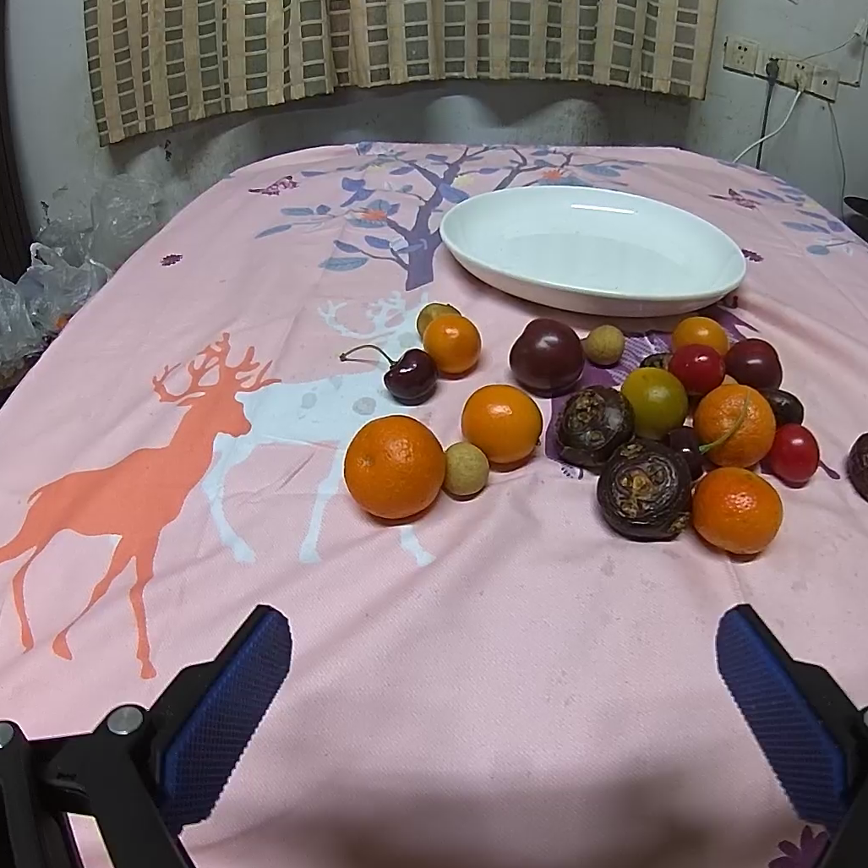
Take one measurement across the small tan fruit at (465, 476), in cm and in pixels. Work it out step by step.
True span: about 2.7 cm
Endpoints: (465, 500), (467, 441)
Span in pixels = sqrt((467 - 465)^2 + (500 - 441)^2) = 59 px
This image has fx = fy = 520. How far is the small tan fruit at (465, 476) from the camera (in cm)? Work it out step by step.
Distance from the camera = focal length * true span / span in pixels = 520 * 2.7 / 59 = 23.8 cm
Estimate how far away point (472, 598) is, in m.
0.20
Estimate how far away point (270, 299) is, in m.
0.37
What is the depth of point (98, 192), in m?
0.84
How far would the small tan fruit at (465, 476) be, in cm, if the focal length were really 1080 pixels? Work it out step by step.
Distance from the camera = focal length * true span / span in pixels = 1080 * 2.7 / 59 = 49.4 cm
